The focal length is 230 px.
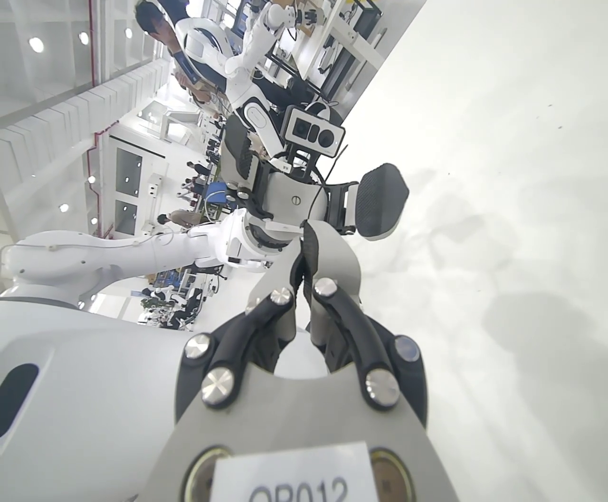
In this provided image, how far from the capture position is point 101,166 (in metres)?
4.451

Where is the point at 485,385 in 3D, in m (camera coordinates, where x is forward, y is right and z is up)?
(0.181, 0.151, -0.124)

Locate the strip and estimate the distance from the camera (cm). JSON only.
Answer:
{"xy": [313, 203], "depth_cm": 21.4}

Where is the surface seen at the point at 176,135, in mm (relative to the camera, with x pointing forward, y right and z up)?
(4794, -2939, 2358)

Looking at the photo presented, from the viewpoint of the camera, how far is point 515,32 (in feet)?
0.776

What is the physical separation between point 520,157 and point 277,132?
1707 millimetres

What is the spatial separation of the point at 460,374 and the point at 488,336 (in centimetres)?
4.4

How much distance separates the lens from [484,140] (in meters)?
0.236

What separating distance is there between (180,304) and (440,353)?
4.992 m

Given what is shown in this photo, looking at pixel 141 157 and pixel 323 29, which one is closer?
pixel 323 29

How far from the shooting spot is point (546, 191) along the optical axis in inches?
7.20

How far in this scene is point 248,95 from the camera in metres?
1.511

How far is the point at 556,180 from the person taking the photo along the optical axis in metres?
0.179

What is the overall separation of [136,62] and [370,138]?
6277 millimetres

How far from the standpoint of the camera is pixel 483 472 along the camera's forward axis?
0.166m

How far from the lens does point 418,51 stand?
0.360m

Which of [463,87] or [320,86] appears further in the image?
[320,86]

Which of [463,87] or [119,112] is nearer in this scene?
[463,87]
